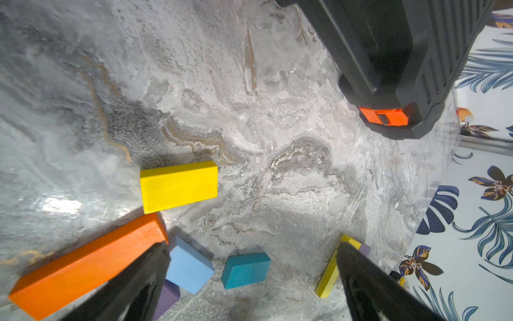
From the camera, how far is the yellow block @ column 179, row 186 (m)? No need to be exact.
about 0.15 m
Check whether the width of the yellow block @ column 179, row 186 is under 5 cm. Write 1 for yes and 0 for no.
1
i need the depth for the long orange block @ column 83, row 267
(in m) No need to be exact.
about 0.13 m
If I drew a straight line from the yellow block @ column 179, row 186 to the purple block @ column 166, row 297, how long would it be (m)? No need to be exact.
about 0.11 m
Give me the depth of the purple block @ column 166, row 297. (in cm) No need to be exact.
about 17 cm
